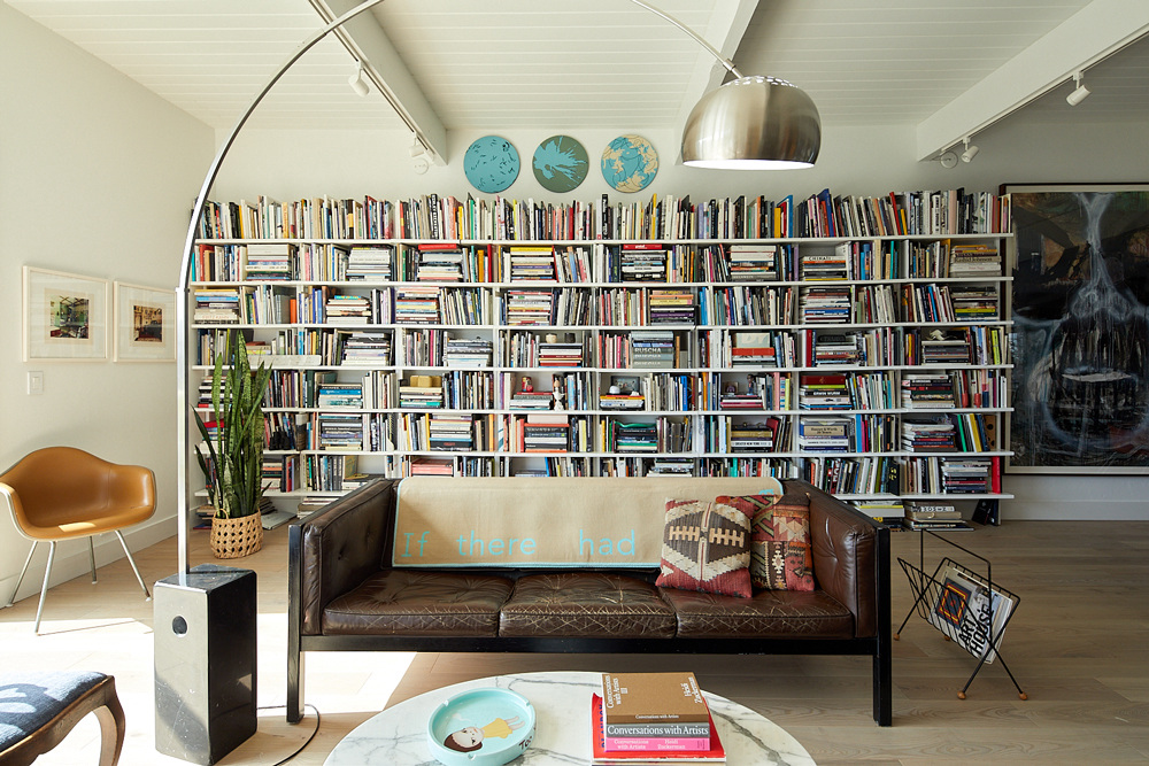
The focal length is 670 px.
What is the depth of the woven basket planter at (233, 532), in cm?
410.9
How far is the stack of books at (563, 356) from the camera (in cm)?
478.9
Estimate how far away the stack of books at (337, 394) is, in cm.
487.1
